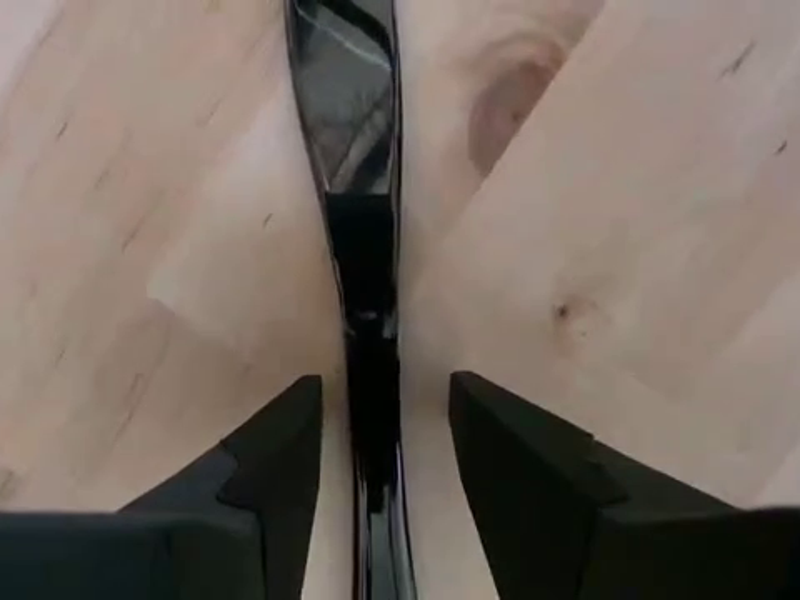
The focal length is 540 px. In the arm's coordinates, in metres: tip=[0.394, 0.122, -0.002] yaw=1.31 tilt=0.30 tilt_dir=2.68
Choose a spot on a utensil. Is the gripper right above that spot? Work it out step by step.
Utensil: at (359, 265)
Spot straight below the gripper: (387, 399)
Gap right in the picture ≈ -0.005 m
Gap up in the picture ≈ 0.028 m
Picture right, in the arm's axes = (cos(yaw), sin(yaw)) = (cos(1.31), sin(1.31)) = (0.258, 0.966)
Picture up, in the arm's axes = (-sin(yaw), cos(yaw)) = (-0.966, 0.258)
Move = gap right × picture right + gap up × picture up = -0.005 × (0.258, 0.966) + 0.028 × (-0.966, 0.258) = (-0.028, 0.002) m
Goal = tip + move = (0.394, 0.122) + (-0.028, 0.002) = (0.366, 0.124) m
Distance to move = √((-0.028)² + 0.002²) = 0.028 m
Lined up (within 0.02 m)? 0.028 ≥ 0.02, so no
